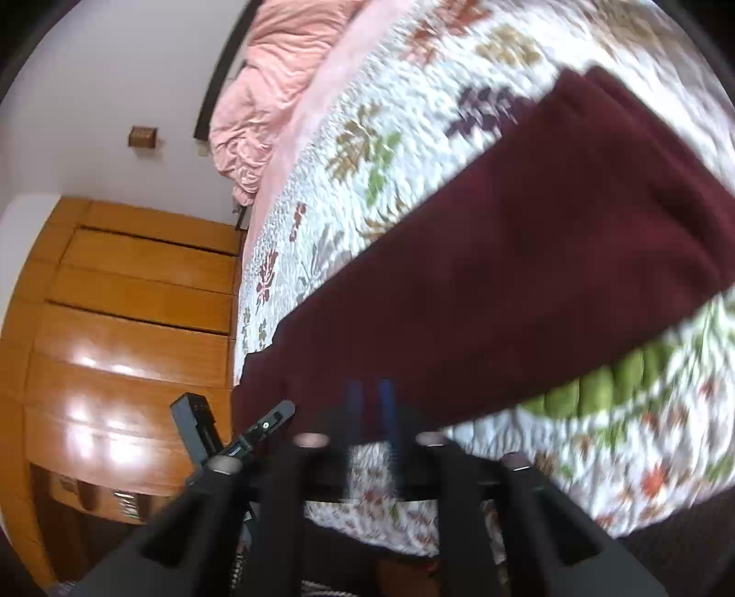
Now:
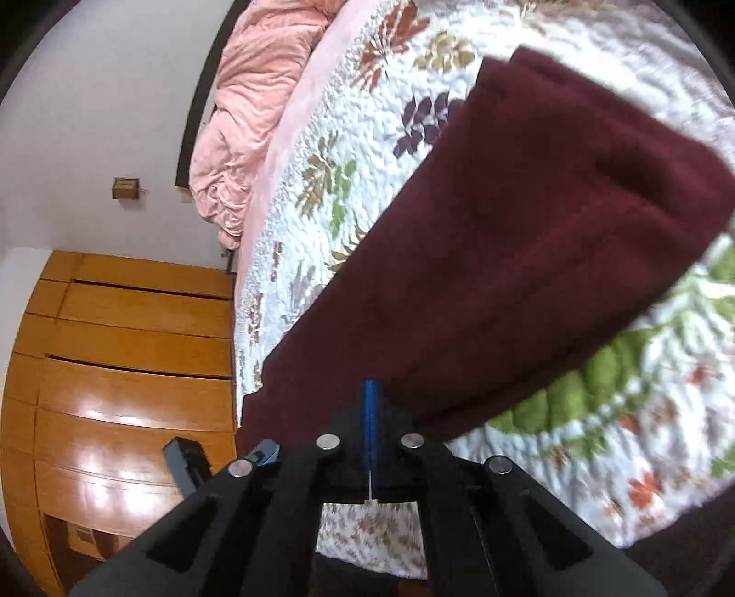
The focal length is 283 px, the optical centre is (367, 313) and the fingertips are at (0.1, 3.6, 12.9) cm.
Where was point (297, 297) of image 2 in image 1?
[320, 260]
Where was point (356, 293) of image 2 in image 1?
[391, 271]
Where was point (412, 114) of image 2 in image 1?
[468, 99]
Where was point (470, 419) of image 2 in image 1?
[500, 402]
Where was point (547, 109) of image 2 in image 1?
[616, 132]
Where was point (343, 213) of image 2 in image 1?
[382, 182]
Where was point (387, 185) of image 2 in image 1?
[436, 164]
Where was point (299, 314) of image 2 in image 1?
[320, 279]
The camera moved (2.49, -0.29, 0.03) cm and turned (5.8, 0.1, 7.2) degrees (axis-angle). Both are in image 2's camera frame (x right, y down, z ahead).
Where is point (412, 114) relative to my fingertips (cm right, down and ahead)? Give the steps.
In image 1: (468, 99)
Lens distortion: too large to triangulate
Depth by eye: about 19.0 cm
Right of the camera: about 3.8 cm
Down from the camera: about -16.5 cm
From the fingertips = (right, down, depth) - fingertips = (3.8, -16.5, 19.0) - (0.1, 3.6, 12.9) = (3.7, -20.1, 6.1) cm
Between the fingers? no
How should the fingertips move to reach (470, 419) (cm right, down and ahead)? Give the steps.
In image 1: (500, 402)
Lens distortion: too large to triangulate
Depth by eye: about 11.8 cm
Right of the camera: about 4.8 cm
Down from the camera: about 4.9 cm
From the fingertips = (right, down, depth) - fingertips = (4.8, 4.9, 11.8) - (0.1, 3.6, 12.9) = (4.7, 1.3, -1.1) cm
Between the fingers? maybe
